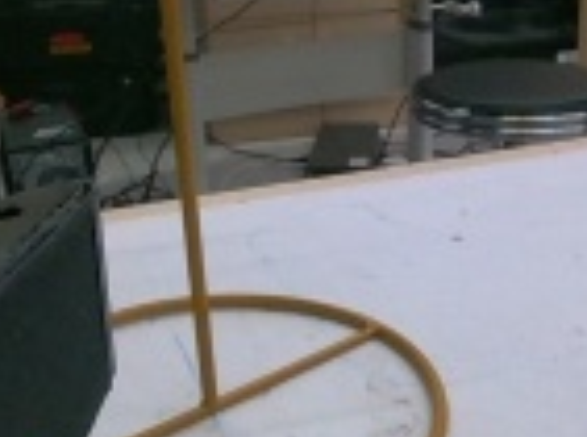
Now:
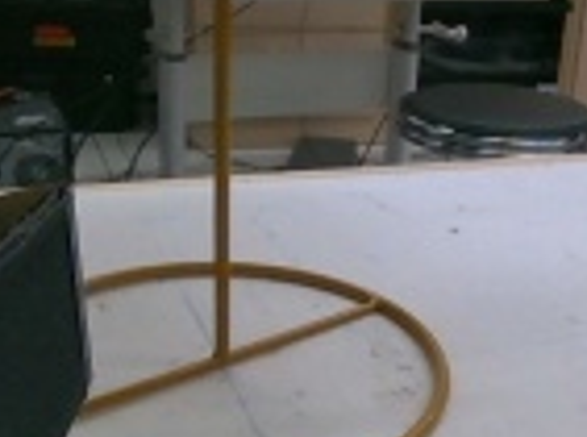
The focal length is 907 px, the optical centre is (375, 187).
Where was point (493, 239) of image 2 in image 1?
[497, 245]
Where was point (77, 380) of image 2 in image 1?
on the gripper
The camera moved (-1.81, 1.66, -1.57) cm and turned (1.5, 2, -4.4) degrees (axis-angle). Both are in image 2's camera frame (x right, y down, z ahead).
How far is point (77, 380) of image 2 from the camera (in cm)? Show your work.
In image 1: it moves with the camera, so can't triangulate
Depth by eye ≈ 9.3 cm
